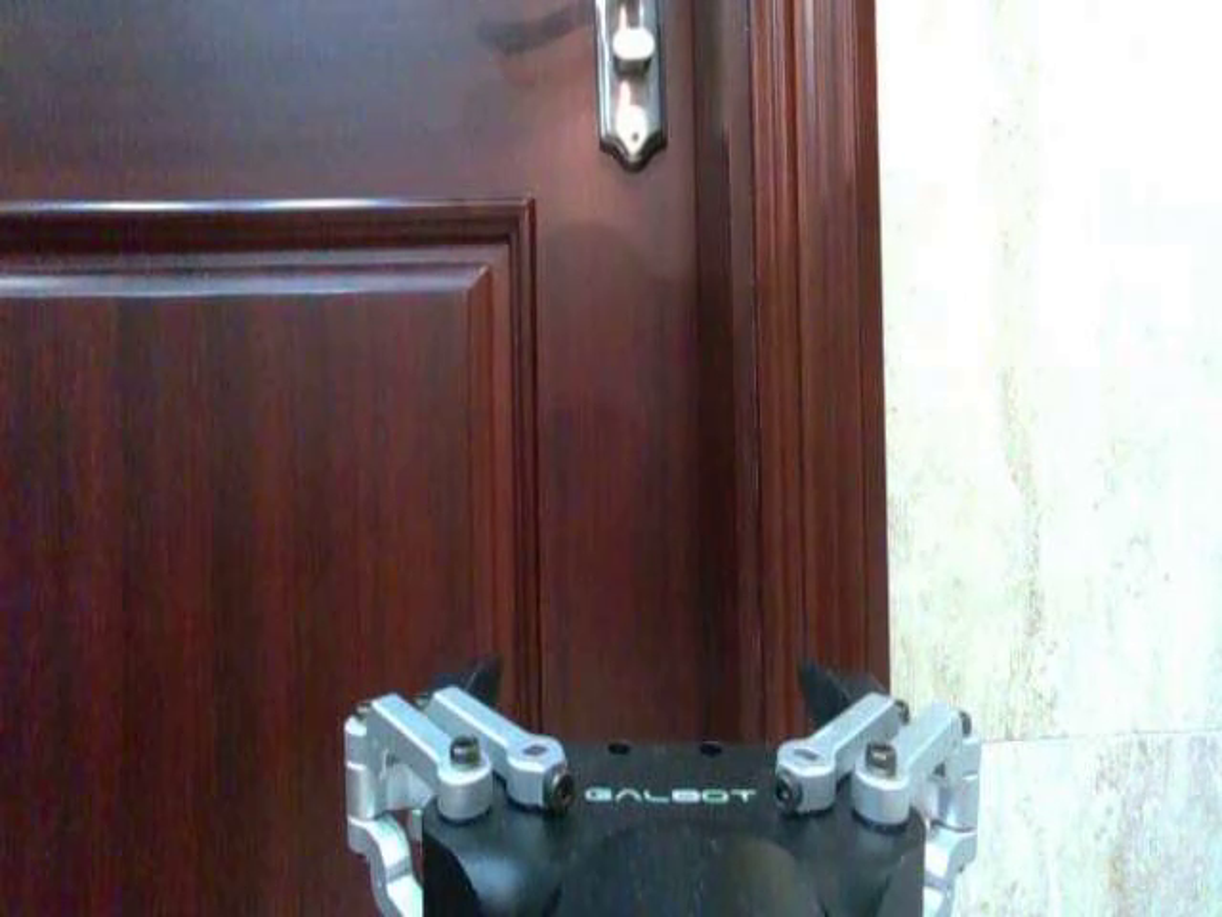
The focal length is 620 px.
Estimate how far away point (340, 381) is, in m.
0.417
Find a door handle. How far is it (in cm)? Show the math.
Location: (631, 65)
Endpoints: (597, 86), (662, 84)
Size in the image = sqrt((662 - 597)**2 + (86 - 84)**2) = 65 px
Physical size ~ 4.4 cm
Distance = focal length * physical size / size in the image = 620 * 4.4 / 65 = 42.0 cm
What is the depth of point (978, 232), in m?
0.345
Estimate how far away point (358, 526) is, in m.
0.417
